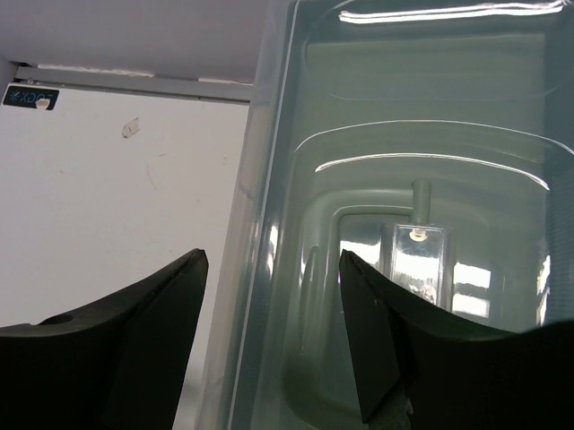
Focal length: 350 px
Q: Which is farther away in this picture, point (422, 383) or point (124, 267)?
[a] point (124, 267)
[b] point (422, 383)
A: [a] point (124, 267)
Q: Is it the case that point (430, 390) is closer to the camera than point (137, 39)?
[a] No
[b] Yes
A: [b] Yes
Q: Where along the depth axis is point (141, 299), counting from the camera?
[a] 0.135 meters
[b] 0.091 meters
A: [b] 0.091 meters
Q: Depth to point (91, 30), please.
[a] 0.209 meters
[b] 0.431 meters
A: [b] 0.431 meters
Q: How far is point (153, 160) from where the picture was taken?
[a] 0.683 meters
[b] 0.212 meters
[c] 0.462 meters
[d] 0.313 meters
A: [c] 0.462 meters
Q: How far are point (430, 390) and point (91, 30) from each other?
[a] 0.287 meters
[b] 0.529 meters
A: [b] 0.529 meters
